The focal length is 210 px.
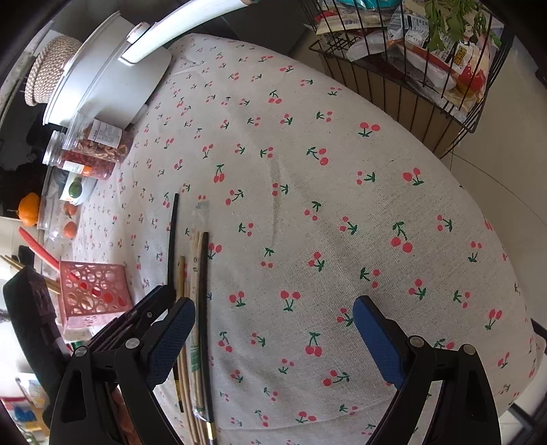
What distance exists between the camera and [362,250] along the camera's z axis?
0.120m

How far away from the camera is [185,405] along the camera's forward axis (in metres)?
0.167

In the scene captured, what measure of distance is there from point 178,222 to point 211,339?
11.3 cm

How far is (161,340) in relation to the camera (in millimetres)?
72

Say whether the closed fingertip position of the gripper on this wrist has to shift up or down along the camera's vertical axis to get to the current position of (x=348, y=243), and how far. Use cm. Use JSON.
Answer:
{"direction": "up", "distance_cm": 3.5}

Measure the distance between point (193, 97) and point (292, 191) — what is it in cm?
19.6

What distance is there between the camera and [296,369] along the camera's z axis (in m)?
0.129

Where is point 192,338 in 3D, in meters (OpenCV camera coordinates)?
(-0.074, 0.087, 0.166)

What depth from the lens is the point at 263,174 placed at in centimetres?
15.4

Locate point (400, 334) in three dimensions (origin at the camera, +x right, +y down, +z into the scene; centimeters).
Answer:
(5.4, 4.0, 7.4)

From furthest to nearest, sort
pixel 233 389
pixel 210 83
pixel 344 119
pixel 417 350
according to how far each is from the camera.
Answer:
pixel 210 83 > pixel 233 389 > pixel 344 119 > pixel 417 350

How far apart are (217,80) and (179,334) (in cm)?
26.1

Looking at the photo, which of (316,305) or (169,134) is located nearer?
(316,305)

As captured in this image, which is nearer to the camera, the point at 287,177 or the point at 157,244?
the point at 287,177

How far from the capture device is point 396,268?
0.109 meters

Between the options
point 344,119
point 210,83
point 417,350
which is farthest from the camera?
point 210,83

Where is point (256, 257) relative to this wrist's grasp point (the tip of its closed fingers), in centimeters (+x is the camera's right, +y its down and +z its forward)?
(-1.5, -2.4, 2.2)

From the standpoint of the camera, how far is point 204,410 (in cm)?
15.6

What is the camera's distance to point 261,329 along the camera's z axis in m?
0.144

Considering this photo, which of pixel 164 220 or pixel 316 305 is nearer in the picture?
pixel 316 305

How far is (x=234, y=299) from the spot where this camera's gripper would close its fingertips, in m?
0.043

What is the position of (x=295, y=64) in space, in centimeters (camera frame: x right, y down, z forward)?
(2.0, -17.2, 15.2)

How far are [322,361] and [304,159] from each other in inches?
5.46

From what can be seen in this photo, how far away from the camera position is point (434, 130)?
23.3 centimetres

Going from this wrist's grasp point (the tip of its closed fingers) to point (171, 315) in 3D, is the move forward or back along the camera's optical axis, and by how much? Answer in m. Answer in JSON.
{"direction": "back", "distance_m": 0.040}

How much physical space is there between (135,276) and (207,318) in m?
0.130

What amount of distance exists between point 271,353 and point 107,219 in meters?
0.326
